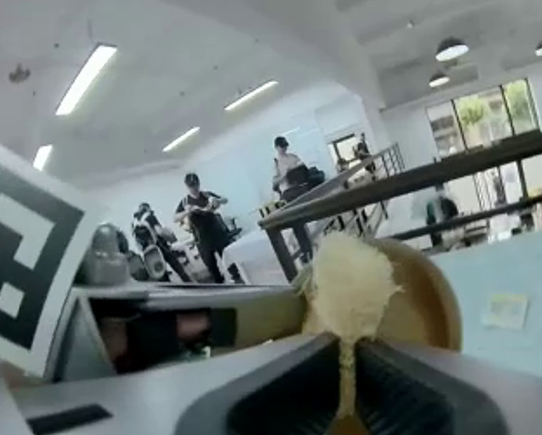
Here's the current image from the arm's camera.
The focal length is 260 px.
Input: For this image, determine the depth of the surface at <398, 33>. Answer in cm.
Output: 409.8 centimetres
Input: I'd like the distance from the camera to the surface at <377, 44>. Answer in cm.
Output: 446.1 centimetres
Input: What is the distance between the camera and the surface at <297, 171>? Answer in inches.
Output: 117.2 inches
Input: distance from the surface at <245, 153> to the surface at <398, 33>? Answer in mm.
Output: 4053 millimetres
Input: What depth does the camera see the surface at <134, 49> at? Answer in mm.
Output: 3065 millimetres
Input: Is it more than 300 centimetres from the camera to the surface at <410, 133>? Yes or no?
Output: Yes
